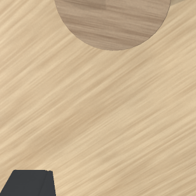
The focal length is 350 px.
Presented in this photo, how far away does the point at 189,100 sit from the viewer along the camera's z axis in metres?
0.219

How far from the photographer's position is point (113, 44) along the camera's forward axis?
0.159m

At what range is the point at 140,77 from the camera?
0.215 meters

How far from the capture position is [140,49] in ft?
0.680

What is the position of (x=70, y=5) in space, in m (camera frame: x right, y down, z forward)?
(-0.011, -0.040, 0.153)

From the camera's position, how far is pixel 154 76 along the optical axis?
0.703 feet

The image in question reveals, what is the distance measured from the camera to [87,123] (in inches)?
9.21

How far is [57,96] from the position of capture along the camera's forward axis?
22.7 centimetres

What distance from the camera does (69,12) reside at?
155 mm

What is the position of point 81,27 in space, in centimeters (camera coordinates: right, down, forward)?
(-0.7, -3.1, 15.7)

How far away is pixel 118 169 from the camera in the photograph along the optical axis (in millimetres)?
249
